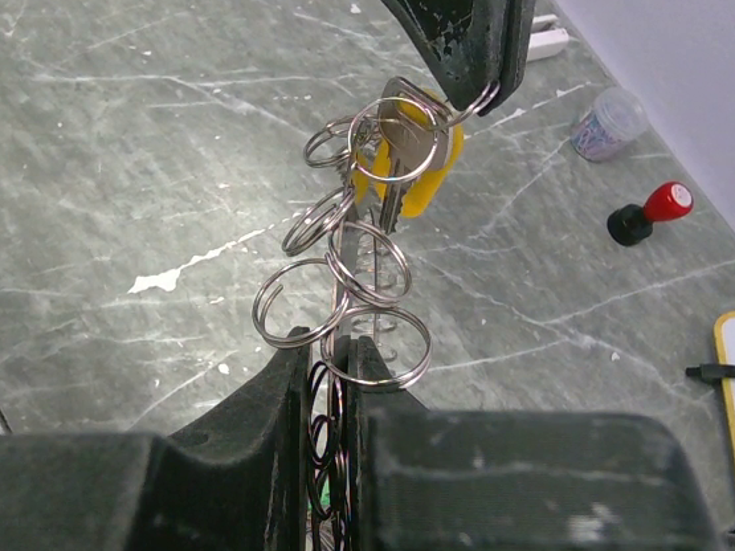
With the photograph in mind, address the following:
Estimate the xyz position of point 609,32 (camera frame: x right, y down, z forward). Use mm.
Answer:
(304, -305, 655)

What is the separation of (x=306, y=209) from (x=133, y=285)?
15.2cm

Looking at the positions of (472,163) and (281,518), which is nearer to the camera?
(281,518)

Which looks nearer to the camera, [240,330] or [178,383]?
[178,383]

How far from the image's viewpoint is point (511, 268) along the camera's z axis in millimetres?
496

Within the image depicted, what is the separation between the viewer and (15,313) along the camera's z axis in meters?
0.349

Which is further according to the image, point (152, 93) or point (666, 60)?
point (666, 60)

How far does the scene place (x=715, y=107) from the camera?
23.60 inches

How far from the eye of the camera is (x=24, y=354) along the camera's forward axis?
34.2cm

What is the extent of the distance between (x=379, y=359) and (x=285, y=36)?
1.547 feet

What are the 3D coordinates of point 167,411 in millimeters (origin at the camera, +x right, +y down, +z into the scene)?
(-139, 94, 358)

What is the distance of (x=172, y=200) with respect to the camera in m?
0.412

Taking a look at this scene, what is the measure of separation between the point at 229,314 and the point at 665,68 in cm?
58.3

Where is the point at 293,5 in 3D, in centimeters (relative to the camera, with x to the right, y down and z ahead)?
(-7.5, -27.3, 52.5)

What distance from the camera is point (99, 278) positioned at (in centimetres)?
37.4

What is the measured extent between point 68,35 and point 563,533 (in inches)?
20.93

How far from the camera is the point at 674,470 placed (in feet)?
0.107

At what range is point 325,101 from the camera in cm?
49.5

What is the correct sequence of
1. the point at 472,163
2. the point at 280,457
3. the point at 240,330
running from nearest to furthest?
the point at 280,457 < the point at 240,330 < the point at 472,163

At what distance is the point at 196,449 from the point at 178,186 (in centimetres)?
38.5

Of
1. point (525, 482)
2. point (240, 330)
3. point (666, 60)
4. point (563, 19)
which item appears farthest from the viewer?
point (563, 19)

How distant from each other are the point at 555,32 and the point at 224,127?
15.76 inches

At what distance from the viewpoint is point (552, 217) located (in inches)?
21.02
